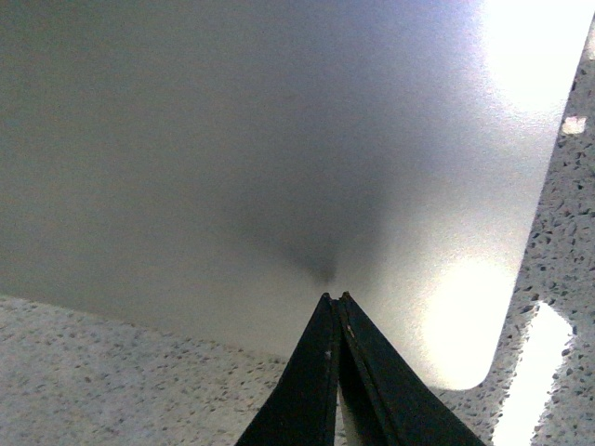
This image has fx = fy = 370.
camera range to the spot at pixel x=339, y=252 - 11.2 centimetres
which nearer the spot at pixel x=51, y=343 vs the spot at pixel x=358, y=347 - the spot at pixel x=358, y=347
estimated depth of the spot at pixel x=231, y=148 - 11.1 centimetres
depth of the spot at pixel x=203, y=214 - 12.0 centimetres
the spot at pixel x=306, y=373 depth (from camera) - 6.9 centimetres
distance camera to the spot at pixel x=505, y=19 - 8.6 centimetres
